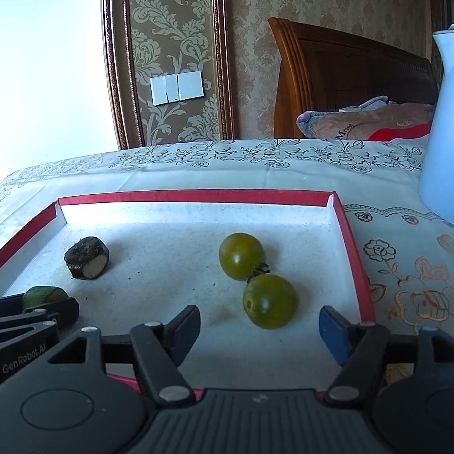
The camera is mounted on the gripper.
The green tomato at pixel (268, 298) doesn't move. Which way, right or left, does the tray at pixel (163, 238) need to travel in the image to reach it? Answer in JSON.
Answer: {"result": "right"}
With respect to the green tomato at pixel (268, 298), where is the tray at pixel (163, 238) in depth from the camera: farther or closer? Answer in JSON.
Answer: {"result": "farther"}
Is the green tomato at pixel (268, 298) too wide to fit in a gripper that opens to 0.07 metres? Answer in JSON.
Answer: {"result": false}
